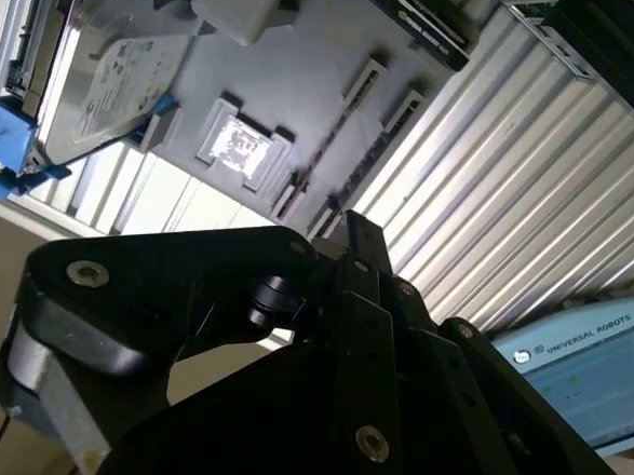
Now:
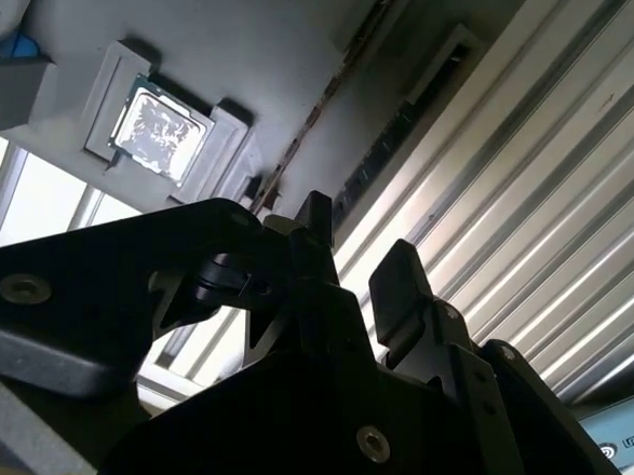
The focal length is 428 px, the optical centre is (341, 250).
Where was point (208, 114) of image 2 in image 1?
[269, 137]
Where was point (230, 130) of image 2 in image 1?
[281, 145]
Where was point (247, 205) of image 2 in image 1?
[291, 191]
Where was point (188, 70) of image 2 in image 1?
[258, 111]
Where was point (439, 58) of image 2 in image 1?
[401, 108]
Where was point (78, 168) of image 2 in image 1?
[190, 168]
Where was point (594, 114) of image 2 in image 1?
[502, 136]
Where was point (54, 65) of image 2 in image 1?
[180, 108]
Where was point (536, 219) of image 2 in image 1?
[471, 200]
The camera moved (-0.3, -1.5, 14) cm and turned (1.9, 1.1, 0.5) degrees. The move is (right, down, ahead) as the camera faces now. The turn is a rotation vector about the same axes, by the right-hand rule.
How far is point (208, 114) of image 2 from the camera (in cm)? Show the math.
Match in image 1: (269, 137)
Lens distortion: small
Without the rotation = (269, 137) rotated by (-1.9, -1.1, -0.5) degrees = (260, 152)
Disparity in x = 260 − 208 = 52 px
Pixels from centre = 260 − 341 = -81 px
Depth = (focal length × move right − pixels from centre × move ahead) ÷ disparity = (428 × (-0.3) − (-81) × 14) ÷ 52 = (-128.4 − (-1134)) ÷ 52 = 1005.6 ÷ 52 = 19.3 cm
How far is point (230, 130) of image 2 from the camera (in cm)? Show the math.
Match in image 1: (281, 145)
Lens distortion: small
Without the rotation = (281, 145) rotated by (-1.9, -1.1, -0.5) degrees = (272, 160)
Disparity in x = 272 − 230 = 42 px
Pixels from centre = 272 − 341 = -69 px
Depth = (focal length × move right − pixels from centre × move ahead) ÷ disparity = (428 × (-0.3) − (-69) × 14) ÷ 42 = (-128.4 − (-966)) ÷ 42 = 837.6 ÷ 42 = 19.9 cm
